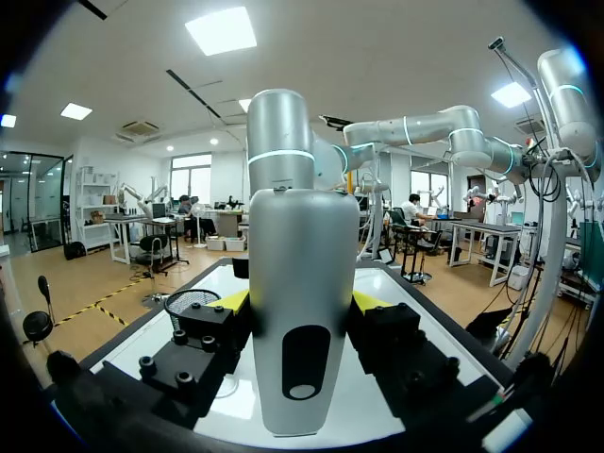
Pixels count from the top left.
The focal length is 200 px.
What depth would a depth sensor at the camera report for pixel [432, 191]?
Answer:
About 4.23 meters.
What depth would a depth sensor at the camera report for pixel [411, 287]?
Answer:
About 0.50 meters.
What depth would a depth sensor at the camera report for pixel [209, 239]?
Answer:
About 3.79 meters.
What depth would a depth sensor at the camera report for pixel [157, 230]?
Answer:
About 2.46 meters.
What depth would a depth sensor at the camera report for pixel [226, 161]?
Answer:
About 5.31 meters.
